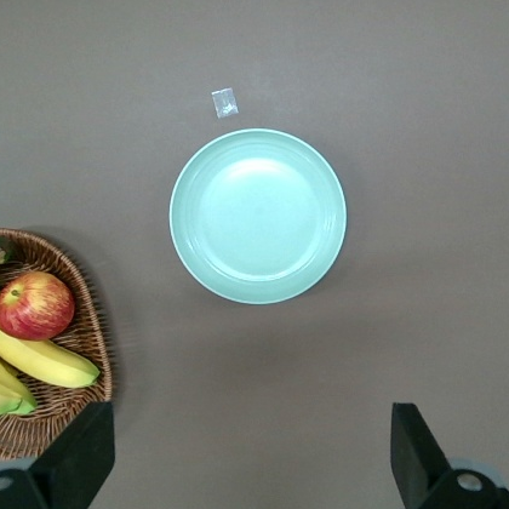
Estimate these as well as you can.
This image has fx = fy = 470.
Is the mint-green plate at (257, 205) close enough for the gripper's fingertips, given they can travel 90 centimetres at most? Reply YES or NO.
YES
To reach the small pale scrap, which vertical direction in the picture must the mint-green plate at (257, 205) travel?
Up
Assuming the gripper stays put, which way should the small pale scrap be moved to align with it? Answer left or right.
Right
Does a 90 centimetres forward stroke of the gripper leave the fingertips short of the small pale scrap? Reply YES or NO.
NO
